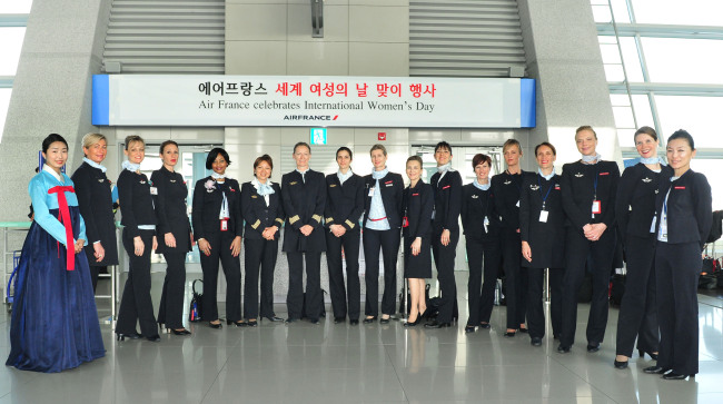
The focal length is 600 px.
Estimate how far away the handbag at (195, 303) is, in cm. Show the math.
Endpoints: (195, 279), (195, 322)
Real size ≈ 40.8 cm
Size in pixels = 322 - 279 = 43 px
Distance = focal length · real size / size in pixels = 600 · 40.8 / 43 = 569.3 cm
